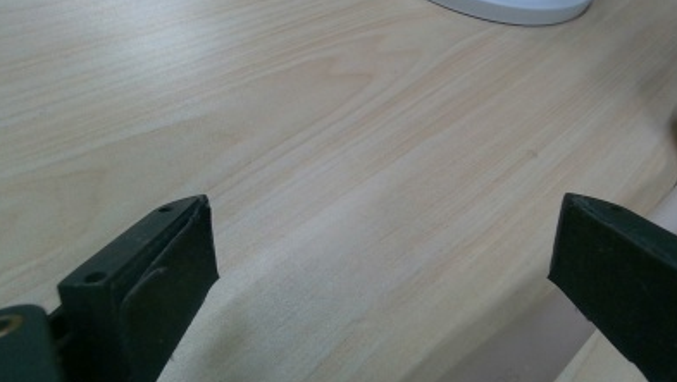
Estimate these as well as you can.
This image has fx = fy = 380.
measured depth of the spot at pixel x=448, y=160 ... 0.181 m
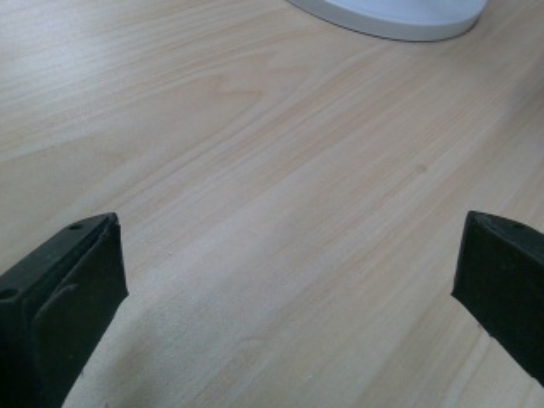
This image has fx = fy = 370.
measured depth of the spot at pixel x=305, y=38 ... 0.238 m
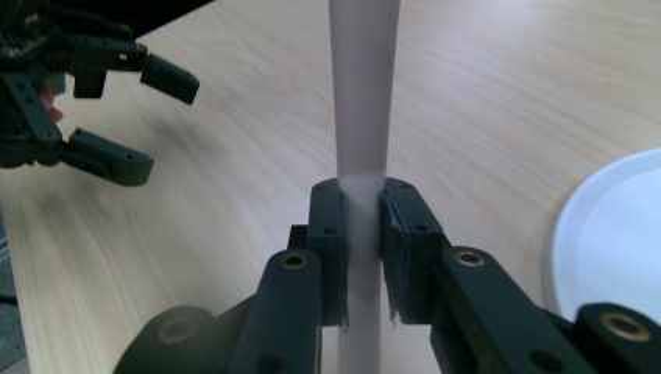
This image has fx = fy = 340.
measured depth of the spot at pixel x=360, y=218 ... 0.093 m
